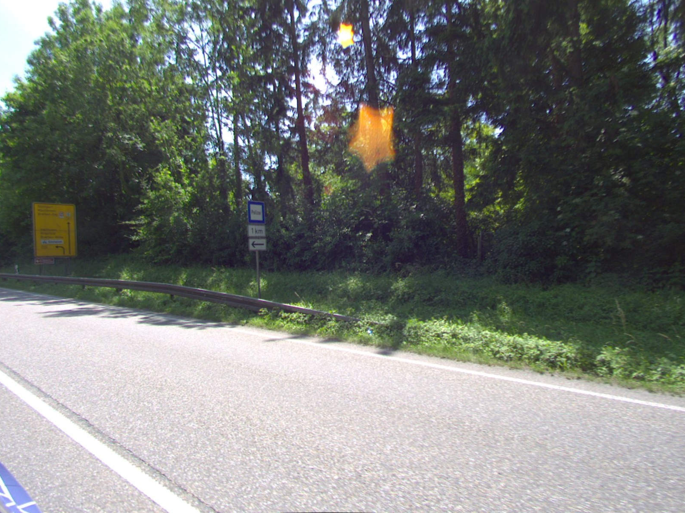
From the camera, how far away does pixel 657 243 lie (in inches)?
376

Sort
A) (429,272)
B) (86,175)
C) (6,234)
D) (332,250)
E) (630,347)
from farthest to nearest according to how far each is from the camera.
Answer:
1. (6,234)
2. (86,175)
3. (332,250)
4. (429,272)
5. (630,347)

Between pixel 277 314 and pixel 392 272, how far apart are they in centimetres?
502

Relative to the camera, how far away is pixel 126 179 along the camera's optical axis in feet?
95.2

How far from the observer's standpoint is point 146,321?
10794 mm

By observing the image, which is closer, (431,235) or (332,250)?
(431,235)

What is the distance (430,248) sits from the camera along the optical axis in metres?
13.0

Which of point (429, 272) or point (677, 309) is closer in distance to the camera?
point (677, 309)

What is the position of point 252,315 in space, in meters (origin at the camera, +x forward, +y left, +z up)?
(10.27, 2.17, -1.38)

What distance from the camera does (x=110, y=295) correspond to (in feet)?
52.0

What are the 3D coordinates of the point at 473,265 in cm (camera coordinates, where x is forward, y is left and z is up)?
(1251, -379, -26)

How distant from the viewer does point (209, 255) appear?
19527 millimetres

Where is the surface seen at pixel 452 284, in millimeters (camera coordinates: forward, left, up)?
(10534, -2677, -675)

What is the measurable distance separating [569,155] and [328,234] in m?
8.16

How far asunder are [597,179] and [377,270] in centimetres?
643

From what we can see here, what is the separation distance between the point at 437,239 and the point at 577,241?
4014 mm

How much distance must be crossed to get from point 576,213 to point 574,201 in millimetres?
342

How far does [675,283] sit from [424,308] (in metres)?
5.13

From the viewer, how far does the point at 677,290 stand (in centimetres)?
911

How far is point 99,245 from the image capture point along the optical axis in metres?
29.8

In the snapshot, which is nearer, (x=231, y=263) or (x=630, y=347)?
(x=630, y=347)

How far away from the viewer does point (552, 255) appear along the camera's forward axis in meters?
10.6

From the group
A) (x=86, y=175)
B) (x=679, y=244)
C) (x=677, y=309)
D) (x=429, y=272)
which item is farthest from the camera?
(x=86, y=175)
